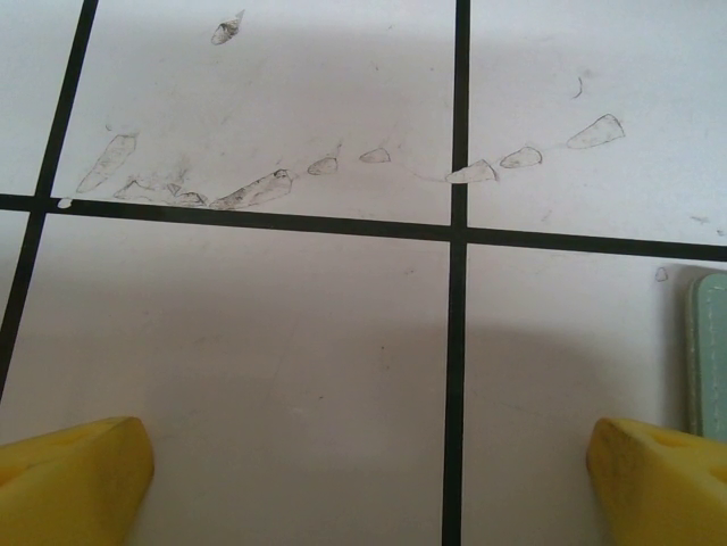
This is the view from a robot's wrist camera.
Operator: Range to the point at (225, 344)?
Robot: About 9.9 cm.
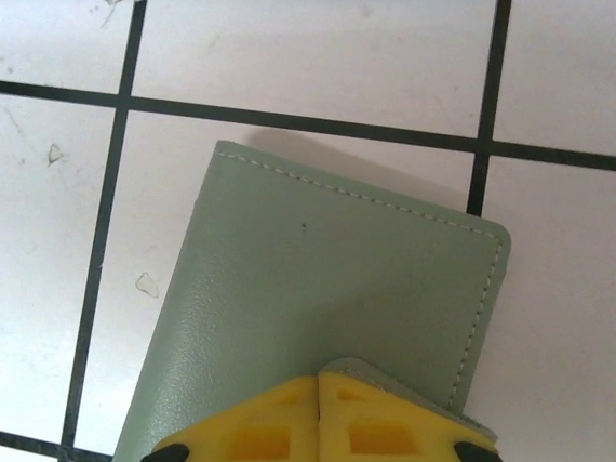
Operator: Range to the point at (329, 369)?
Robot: About 9.4 cm.
